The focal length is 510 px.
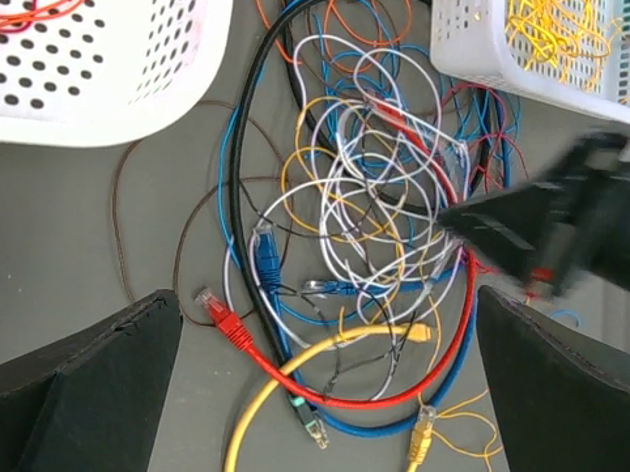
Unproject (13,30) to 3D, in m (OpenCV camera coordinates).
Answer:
(-0.160, -0.109, 0.271)

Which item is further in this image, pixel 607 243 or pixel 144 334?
pixel 607 243

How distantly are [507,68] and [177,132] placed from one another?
22.2 centimetres

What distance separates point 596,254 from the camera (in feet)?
0.894

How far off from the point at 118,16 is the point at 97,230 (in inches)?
5.03

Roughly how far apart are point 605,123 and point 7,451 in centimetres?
66.9

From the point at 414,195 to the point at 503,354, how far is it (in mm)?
306

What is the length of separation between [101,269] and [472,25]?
0.981 ft

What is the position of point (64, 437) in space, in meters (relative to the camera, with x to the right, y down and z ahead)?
(-0.042, 0.034, 0.086)

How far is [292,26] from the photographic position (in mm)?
369

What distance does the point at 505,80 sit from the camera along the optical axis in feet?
1.151

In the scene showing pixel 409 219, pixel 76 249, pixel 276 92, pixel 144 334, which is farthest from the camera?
pixel 409 219

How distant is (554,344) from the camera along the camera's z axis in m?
0.098

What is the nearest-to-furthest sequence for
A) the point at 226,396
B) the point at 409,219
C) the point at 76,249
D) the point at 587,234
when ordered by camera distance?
the point at 587,234, the point at 76,249, the point at 226,396, the point at 409,219

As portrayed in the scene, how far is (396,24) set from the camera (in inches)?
16.78

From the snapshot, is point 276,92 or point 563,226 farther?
point 276,92

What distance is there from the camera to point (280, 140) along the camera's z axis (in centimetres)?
36.0

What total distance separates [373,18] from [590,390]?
38.7 cm

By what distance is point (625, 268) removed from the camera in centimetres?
26.6

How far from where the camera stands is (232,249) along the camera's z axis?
0.333 metres

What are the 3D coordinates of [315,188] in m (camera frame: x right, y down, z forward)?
(0.000, -0.034, 0.370)

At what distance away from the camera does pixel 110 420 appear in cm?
10.3

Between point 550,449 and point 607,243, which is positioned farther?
point 607,243
